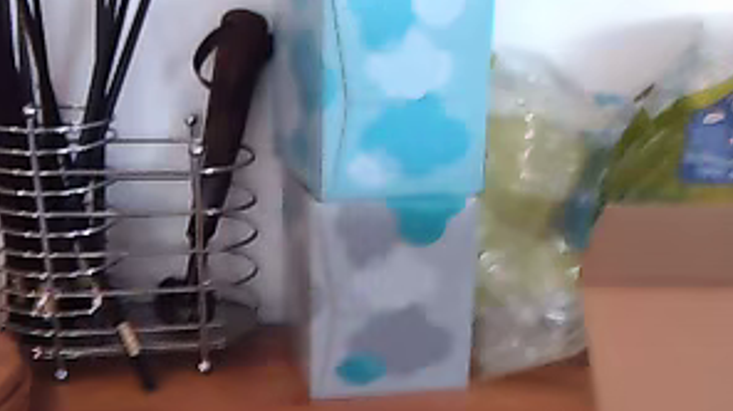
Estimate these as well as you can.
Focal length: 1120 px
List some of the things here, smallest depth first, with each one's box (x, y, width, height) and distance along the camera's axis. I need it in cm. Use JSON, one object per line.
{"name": "cardboard box", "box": [282, 176, 196, 223], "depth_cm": 64.9}
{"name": "dark brown handle utensil", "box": [156, 10, 116, 312], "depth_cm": 65.9}
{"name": "clear plastic bag", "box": [473, 52, 154, 324], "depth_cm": 67.8}

